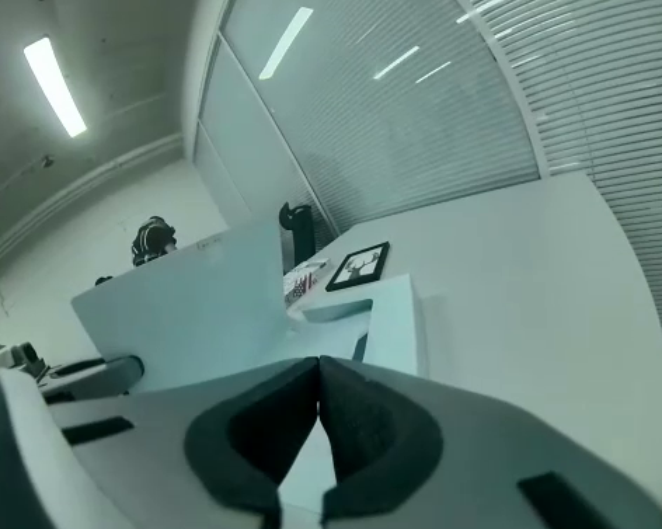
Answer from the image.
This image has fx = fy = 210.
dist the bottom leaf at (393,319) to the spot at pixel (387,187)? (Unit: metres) 0.779
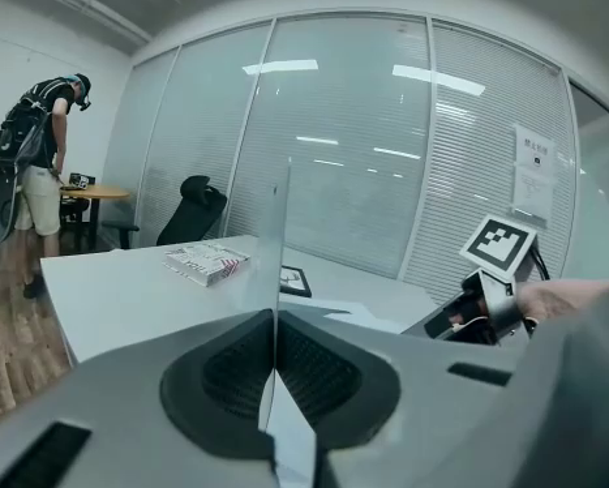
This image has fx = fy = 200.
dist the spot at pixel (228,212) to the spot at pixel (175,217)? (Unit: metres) 0.368
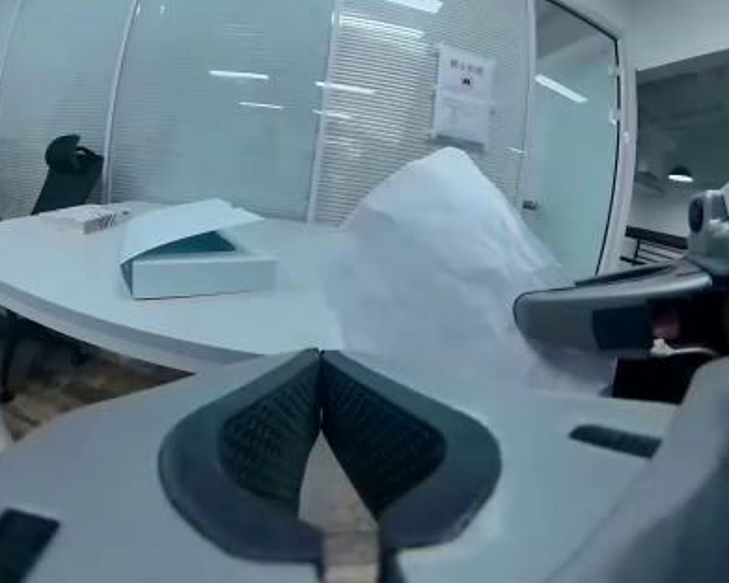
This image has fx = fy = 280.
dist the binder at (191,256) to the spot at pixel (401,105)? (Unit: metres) 1.192
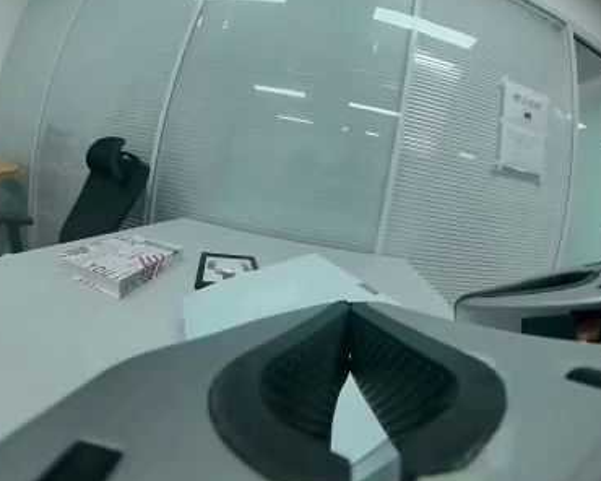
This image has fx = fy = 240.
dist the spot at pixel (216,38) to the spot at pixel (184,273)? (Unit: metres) 1.067
